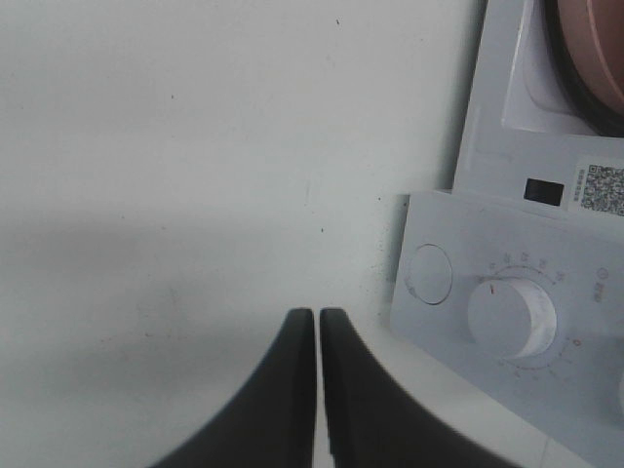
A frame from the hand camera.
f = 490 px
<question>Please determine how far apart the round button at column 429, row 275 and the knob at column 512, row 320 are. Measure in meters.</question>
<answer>around 0.070 meters</answer>
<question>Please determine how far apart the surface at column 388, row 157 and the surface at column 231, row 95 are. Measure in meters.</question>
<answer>around 0.109 meters</answer>
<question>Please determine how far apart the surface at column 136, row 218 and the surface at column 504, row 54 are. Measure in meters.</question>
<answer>around 0.223 meters</answer>
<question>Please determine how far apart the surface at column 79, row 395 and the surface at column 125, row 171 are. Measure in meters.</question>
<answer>around 0.118 meters</answer>
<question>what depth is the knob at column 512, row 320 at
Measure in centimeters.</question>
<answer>around 21.7 centimeters</answer>
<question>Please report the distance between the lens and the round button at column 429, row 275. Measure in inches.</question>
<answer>around 11.1 inches</answer>
